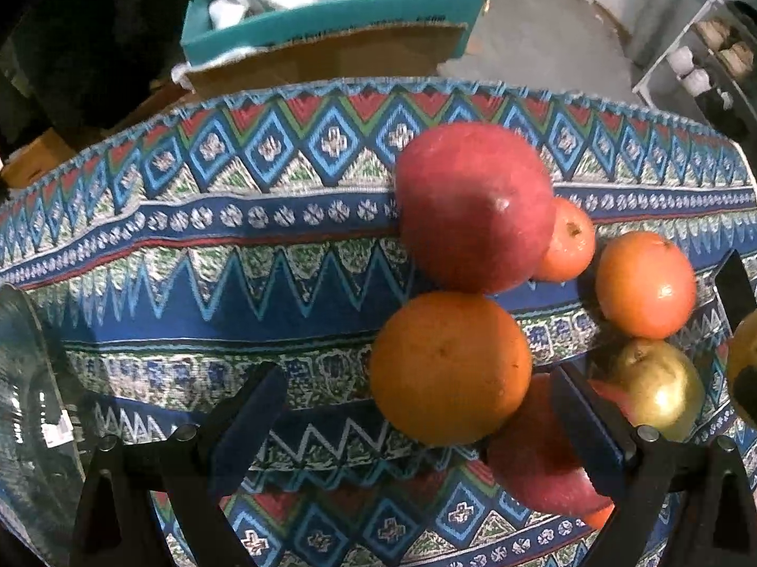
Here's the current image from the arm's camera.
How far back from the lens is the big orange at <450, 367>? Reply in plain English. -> In this image, the depth of the big orange at <450, 367> is roughly 10.4 centimeters.
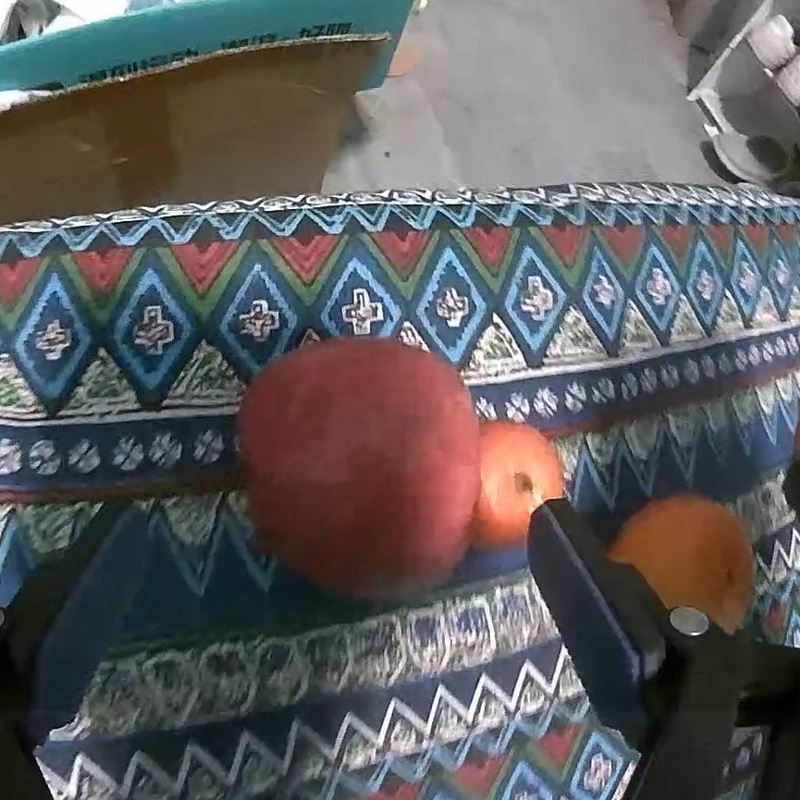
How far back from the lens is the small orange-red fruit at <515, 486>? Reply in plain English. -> In this image, the depth of the small orange-red fruit at <515, 486> is roughly 16.5 centimeters.
